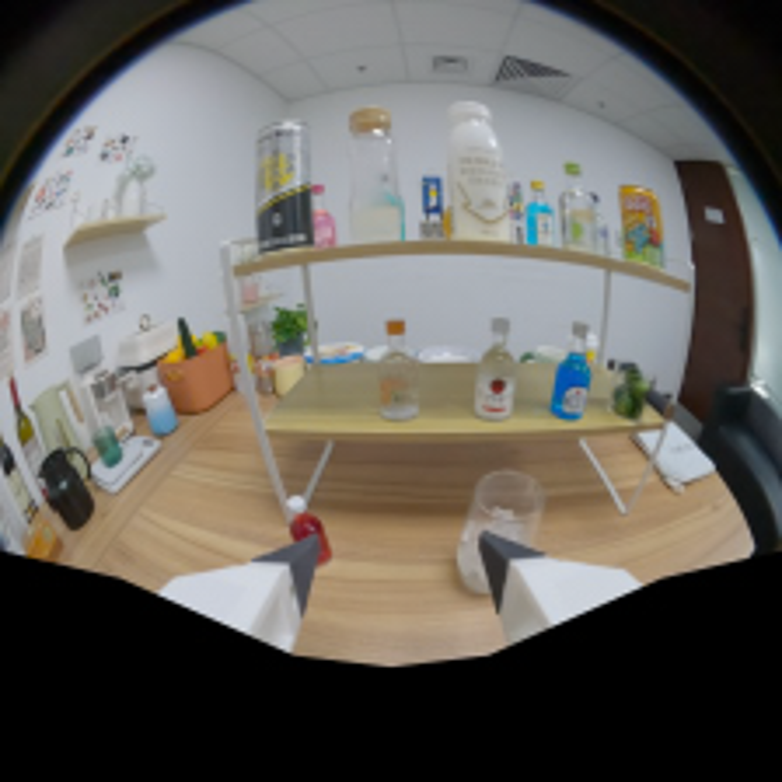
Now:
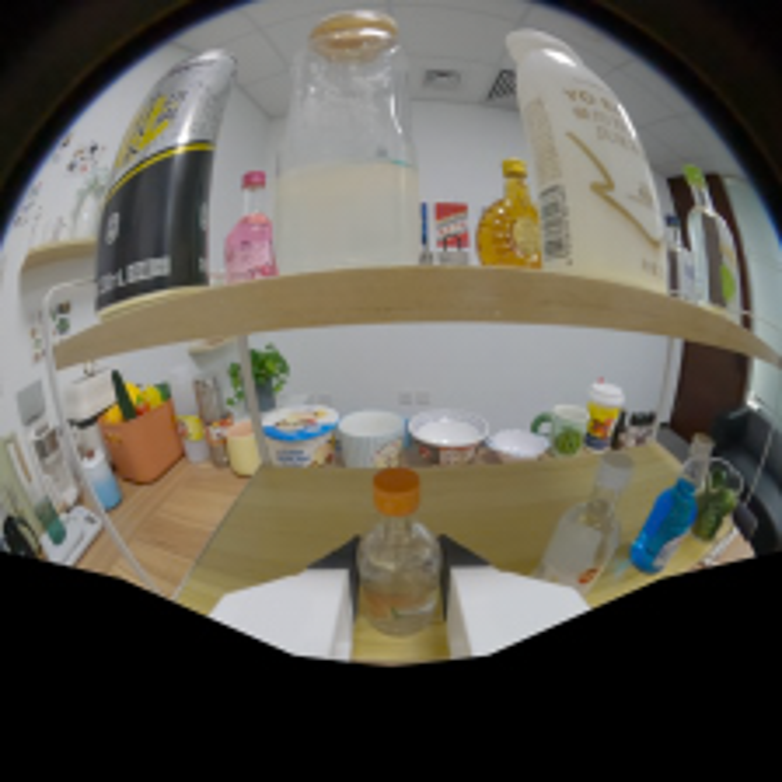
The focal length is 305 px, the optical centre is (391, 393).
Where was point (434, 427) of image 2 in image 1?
[437, 358]
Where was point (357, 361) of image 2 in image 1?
[378, 320]
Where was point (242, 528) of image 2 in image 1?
[306, 391]
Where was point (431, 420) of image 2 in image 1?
[435, 354]
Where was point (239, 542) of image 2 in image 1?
[304, 396]
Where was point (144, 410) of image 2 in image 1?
[205, 349]
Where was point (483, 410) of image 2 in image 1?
hidden
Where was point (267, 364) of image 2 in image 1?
[298, 321]
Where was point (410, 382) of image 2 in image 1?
[427, 339]
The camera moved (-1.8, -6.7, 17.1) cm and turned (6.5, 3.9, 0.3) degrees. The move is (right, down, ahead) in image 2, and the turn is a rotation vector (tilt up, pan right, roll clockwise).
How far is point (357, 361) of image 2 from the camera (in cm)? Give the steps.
Same point in image 1: (378, 320)
Lens distortion: small
With the camera's turn undone = (378, 320) rotated by (-6.5, -3.9, -0.3) degrees = (357, 356)
Disparity in y = 356 − 361 = -5 px, too small to triangulate
Depth by eye ≈ 193.8 cm
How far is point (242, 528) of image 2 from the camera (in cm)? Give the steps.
Same point in image 1: (306, 391)
Lens distortion: too large to triangulate
Depth by eye ≈ 20.5 cm
